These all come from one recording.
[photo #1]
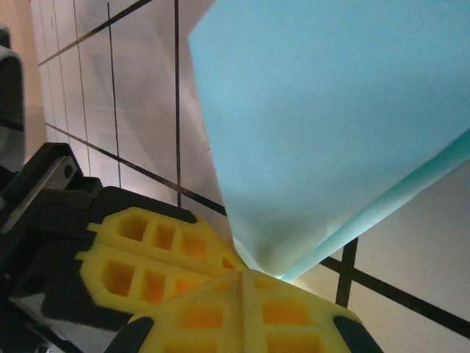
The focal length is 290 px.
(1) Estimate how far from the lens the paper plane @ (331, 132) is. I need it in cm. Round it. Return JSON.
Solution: {"estimate_cm": 8}
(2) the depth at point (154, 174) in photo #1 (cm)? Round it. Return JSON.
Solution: {"estimate_cm": 18}
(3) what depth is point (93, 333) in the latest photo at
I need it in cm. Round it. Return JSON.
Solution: {"estimate_cm": 8}
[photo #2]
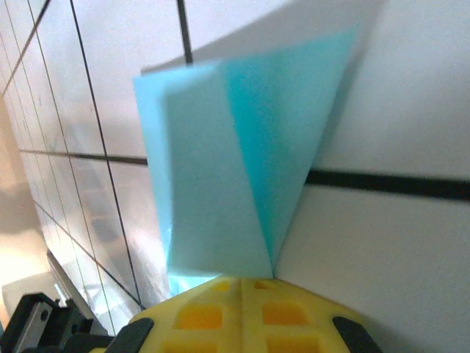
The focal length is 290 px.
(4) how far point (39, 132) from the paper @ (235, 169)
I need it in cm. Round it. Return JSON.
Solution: {"estimate_cm": 33}
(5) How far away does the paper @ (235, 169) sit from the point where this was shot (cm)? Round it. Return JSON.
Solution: {"estimate_cm": 9}
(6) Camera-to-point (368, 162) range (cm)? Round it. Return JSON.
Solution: {"estimate_cm": 6}
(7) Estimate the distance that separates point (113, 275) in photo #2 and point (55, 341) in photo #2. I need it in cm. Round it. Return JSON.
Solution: {"estimate_cm": 7}
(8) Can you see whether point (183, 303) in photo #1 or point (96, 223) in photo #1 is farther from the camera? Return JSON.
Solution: {"estimate": "point (96, 223) in photo #1"}
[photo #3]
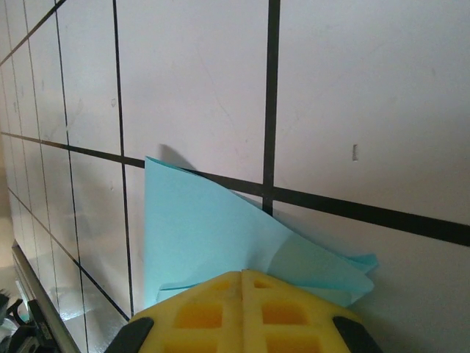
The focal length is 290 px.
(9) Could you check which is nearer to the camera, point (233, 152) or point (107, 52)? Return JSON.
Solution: {"estimate": "point (233, 152)"}
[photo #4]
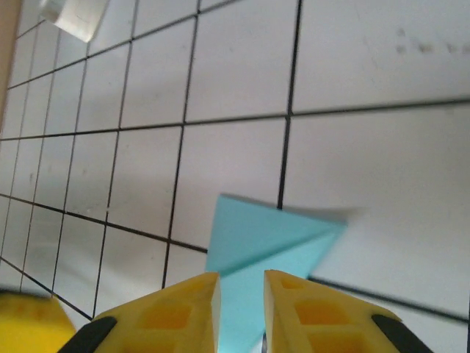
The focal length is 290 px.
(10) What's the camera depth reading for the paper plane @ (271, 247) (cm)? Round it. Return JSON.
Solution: {"estimate_cm": 19}
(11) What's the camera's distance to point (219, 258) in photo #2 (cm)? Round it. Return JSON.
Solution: {"estimate_cm": 10}
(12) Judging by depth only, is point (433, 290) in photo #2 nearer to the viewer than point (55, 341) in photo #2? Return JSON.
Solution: {"estimate": true}
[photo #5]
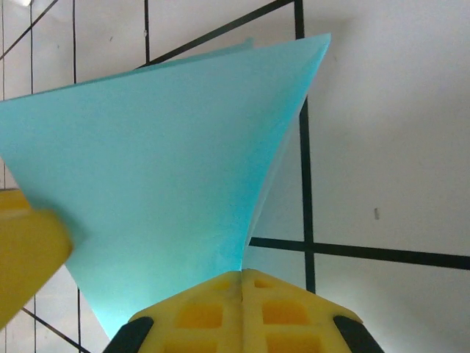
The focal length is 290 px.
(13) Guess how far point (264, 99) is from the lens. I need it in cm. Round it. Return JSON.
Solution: {"estimate_cm": 8}
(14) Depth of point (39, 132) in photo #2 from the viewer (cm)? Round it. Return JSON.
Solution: {"estimate_cm": 33}
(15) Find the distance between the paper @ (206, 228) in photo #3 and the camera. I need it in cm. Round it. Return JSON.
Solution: {"estimate_cm": 10}
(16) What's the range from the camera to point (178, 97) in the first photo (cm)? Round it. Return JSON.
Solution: {"estimate_cm": 15}
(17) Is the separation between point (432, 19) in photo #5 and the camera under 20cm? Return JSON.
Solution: {"estimate": true}
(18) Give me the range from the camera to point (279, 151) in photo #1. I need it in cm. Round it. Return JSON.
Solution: {"estimate_cm": 10}
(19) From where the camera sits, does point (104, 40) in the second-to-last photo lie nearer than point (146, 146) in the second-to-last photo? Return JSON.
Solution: {"estimate": false}
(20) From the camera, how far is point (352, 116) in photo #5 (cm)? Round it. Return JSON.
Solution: {"estimate_cm": 10}
